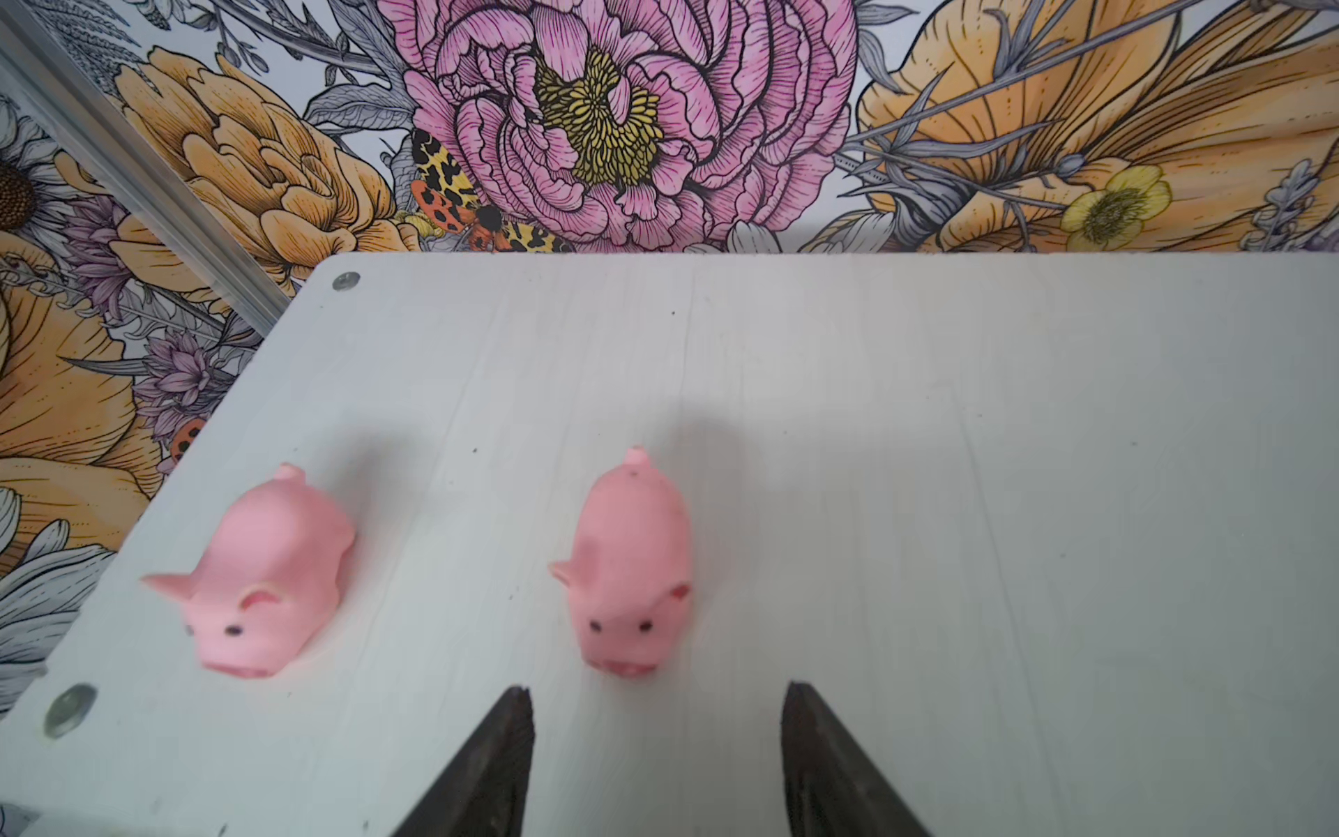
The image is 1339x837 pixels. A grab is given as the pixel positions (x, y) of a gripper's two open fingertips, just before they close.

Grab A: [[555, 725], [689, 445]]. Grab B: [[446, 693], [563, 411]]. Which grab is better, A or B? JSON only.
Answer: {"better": "A", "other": "misses"}

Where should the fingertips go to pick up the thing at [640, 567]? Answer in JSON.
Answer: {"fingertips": [[551, 536], [740, 605]]}

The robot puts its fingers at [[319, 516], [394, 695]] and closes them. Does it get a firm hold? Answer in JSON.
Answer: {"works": false, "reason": "finger_hits_object"}

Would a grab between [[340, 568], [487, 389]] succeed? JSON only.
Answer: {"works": false, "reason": "finger_hits_object"}

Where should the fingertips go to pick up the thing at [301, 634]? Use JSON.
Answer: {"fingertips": [[181, 697], [369, 473]]}

